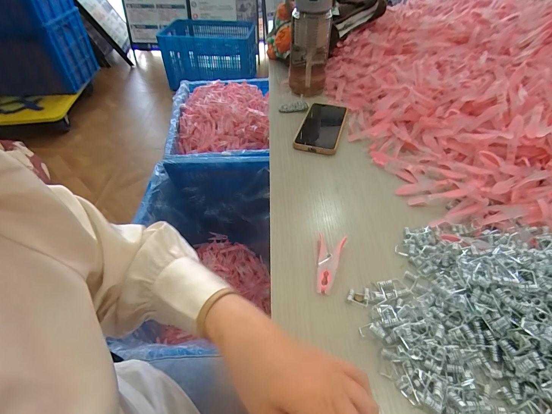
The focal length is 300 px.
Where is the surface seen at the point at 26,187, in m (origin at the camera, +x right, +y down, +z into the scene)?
(-0.175, -0.014, 0.209)

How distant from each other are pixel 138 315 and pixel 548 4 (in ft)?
2.951

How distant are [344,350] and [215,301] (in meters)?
0.134

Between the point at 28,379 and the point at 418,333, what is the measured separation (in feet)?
1.010

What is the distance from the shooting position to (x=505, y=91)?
49.3 centimetres

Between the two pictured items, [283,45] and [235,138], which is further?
[235,138]

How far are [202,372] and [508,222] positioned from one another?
46.3cm

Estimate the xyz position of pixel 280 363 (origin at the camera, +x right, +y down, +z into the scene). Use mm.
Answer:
(3, 117, 222)

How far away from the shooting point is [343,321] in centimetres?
30.6

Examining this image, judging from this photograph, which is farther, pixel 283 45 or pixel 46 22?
pixel 46 22

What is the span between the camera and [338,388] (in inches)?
8.53

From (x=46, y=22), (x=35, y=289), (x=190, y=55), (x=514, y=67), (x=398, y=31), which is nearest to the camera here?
(x=35, y=289)

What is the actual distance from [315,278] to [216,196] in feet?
2.690

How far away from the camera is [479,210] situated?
1.284 ft

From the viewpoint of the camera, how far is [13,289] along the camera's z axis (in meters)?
0.198

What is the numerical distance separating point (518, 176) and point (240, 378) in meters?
0.433

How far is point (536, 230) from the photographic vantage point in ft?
1.171

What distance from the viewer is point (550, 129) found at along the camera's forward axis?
0.420 meters

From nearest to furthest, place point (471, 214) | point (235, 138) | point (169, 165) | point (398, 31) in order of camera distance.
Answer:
1. point (471, 214)
2. point (398, 31)
3. point (169, 165)
4. point (235, 138)

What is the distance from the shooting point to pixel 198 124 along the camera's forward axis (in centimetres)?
125.0

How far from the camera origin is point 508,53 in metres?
0.562

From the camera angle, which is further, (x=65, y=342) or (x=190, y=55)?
(x=190, y=55)

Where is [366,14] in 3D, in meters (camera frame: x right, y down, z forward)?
(0.219, -0.464, 0.716)
